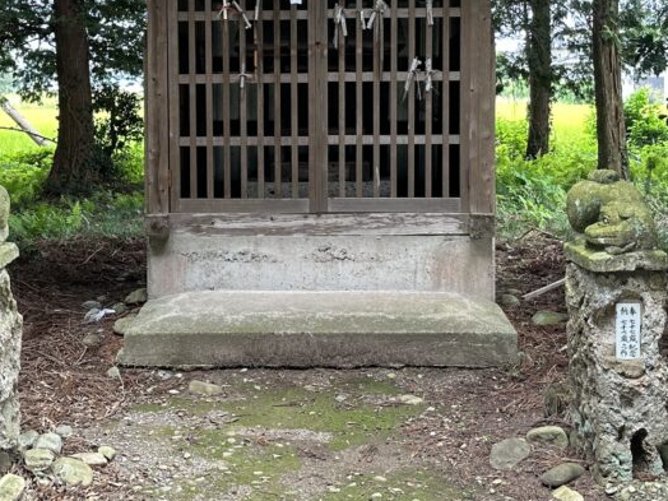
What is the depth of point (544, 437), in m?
4.73
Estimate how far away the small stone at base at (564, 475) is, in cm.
432.0
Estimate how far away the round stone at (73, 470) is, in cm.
435.9
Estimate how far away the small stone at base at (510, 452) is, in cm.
462.1
